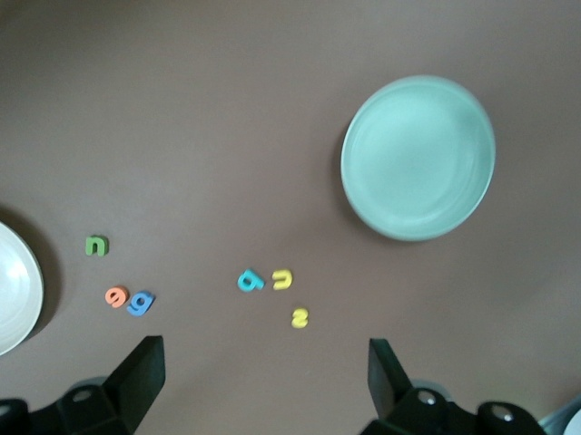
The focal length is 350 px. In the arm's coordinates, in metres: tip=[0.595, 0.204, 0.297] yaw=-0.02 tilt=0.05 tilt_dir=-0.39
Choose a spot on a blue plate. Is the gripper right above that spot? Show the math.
Blue plate: pixel (418, 154)
Where the gripper would land: (271, 233)
Gap right in the picture ≈ 0.195 m
Gap up in the picture ≈ 0.102 m
Picture right, in the arm's axes = (cos(yaw), sin(yaw)) = (cos(-0.02), sin(-0.02)) = (1.000, -0.020)
Picture up, in the arm's axes = (-sin(yaw), cos(yaw)) = (0.020, 1.000)
Move = gap right × picture right + gap up × picture up = 0.195 × (1.000, -0.020) + 0.102 × (0.020, 1.000) = (0.197, 0.098) m
New position = tip + move = (0.595, 0.204) + (0.197, 0.098) = (0.792, 0.302) m
Length of the move = √(0.197² + 0.098²) = 0.220 m
Lined up (within 0.02 m)? 0.220 ≥ 0.02, so no
